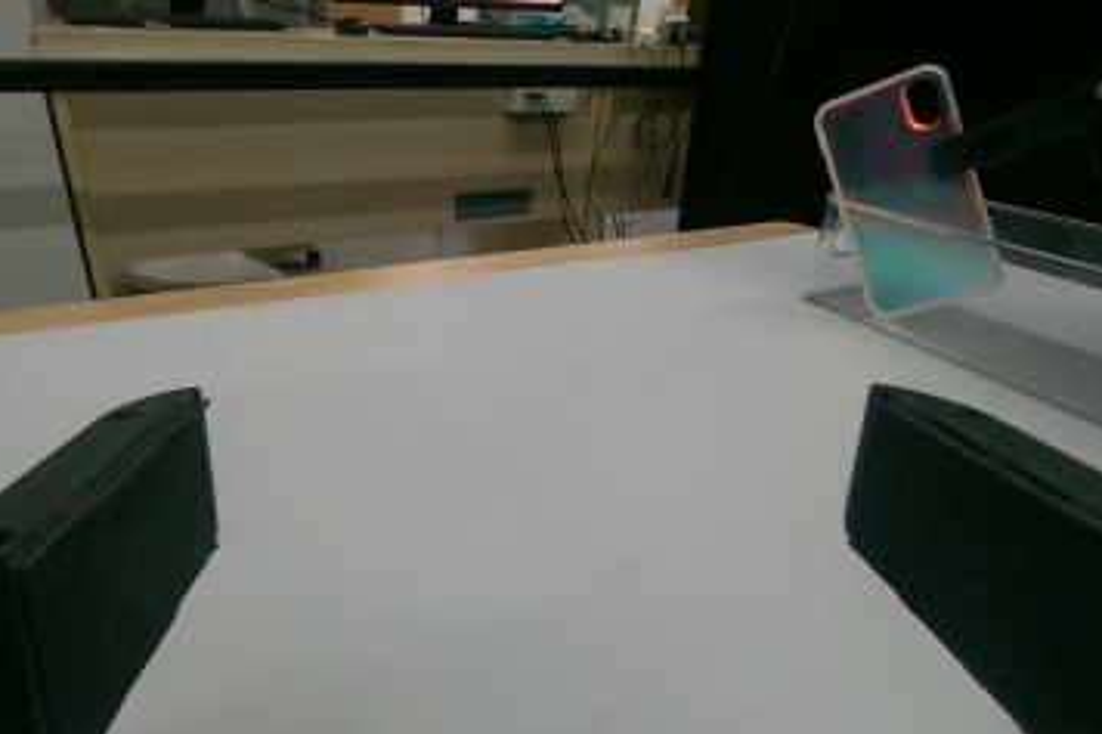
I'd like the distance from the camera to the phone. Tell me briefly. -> 417mm, roughly.
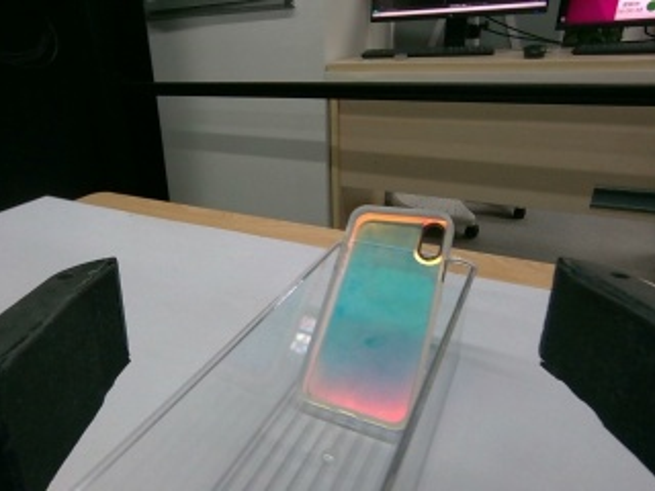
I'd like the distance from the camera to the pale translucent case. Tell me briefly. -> 239mm, roughly.
